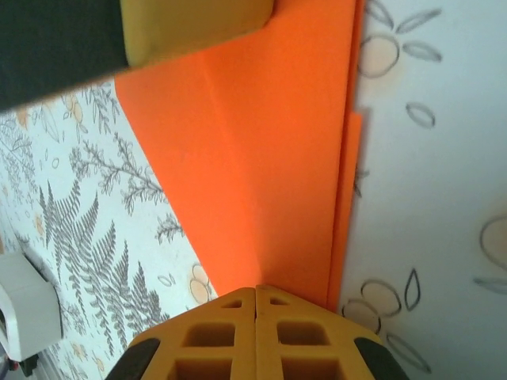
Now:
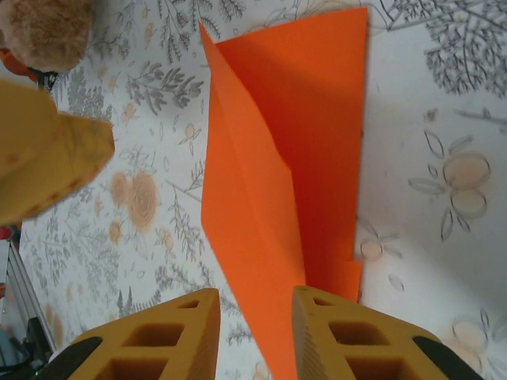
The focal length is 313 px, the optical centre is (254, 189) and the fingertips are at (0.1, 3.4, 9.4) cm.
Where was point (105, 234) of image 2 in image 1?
[13, 117]
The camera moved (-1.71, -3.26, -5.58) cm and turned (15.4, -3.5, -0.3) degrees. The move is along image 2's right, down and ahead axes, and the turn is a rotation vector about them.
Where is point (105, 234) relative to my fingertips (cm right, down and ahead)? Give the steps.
In image 1: (13, 117)
Lens distortion: small
Without the rotation = (13, 117) rotated by (-15.4, 3.5, 0.3) degrees = (48, 202)
Disparity in x = 48 - 105 = -57 px
Pixels from centre = 48 - 254 = -206 px
Depth = (focal length * move right - pixels from centre * move ahead) / disparity = (313 * (-1.71) - (-206) * (-5.58)) / (-57) = (-535.23 - 1149.48) / (-57) = -1684.71 / (-57) = 29.6 cm
Right of the camera = (x - centre x) * depth / focal length = (105 - 254) * 29.6 / 313 = -14.1 cm
Down from the camera = (y - centre y) * depth / focal length = (234 - 189) * 29.6 / 313 = 4.3 cm
From the fingertips = (right, down, depth) - fingertips = (-14.1, 4.3, 29.6) - (0.1, 3.4, 9.4) = (-14.2, 0.9, 20.2) cm
Between the fingers? no
